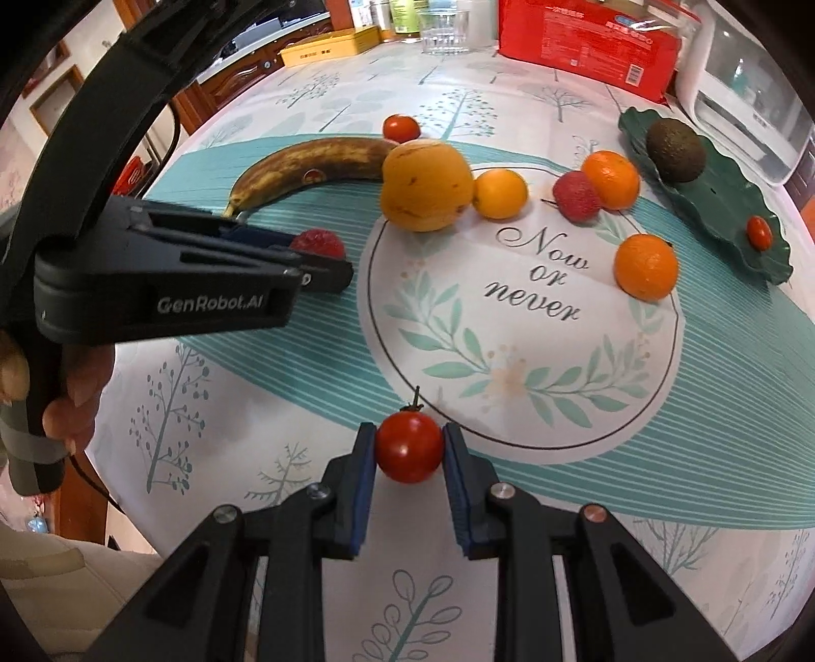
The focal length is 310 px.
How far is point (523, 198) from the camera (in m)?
0.16
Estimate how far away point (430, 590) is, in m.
0.11
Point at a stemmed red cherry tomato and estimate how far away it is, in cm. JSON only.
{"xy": [408, 446], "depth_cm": 10.6}
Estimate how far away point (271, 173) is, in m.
0.19
